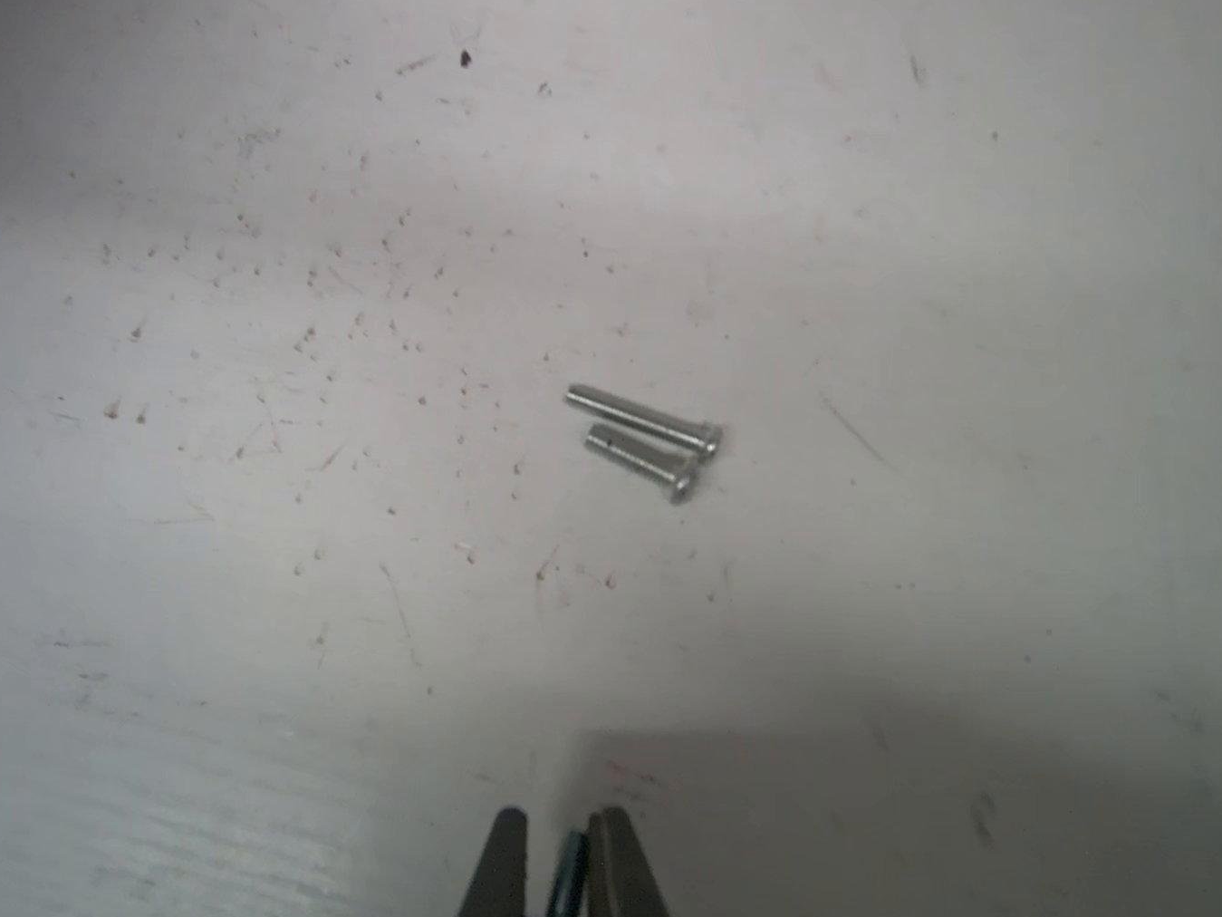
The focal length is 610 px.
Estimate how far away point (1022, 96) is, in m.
0.145
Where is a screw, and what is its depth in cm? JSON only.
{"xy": [700, 437], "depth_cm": 12.3}
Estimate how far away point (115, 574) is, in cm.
12.2
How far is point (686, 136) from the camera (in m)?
0.143
